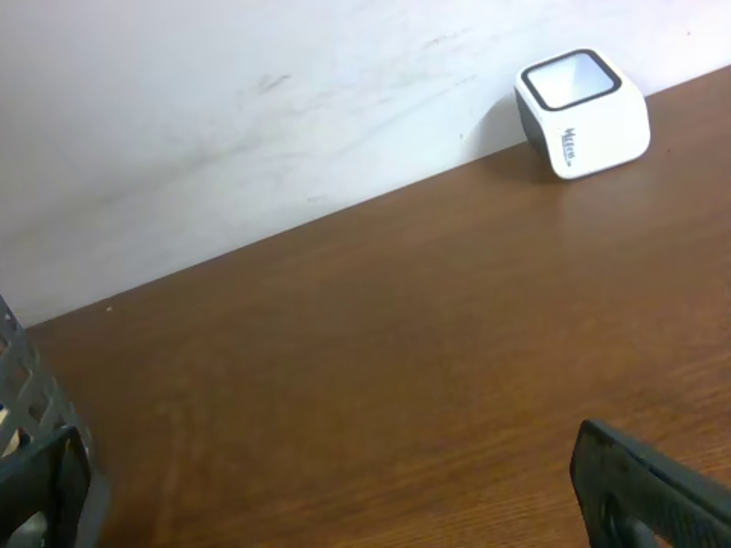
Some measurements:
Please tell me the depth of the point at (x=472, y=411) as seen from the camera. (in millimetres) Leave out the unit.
308
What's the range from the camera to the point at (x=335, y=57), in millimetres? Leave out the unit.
544
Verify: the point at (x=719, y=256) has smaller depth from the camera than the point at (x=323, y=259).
Yes
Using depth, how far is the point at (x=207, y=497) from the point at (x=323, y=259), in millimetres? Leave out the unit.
277
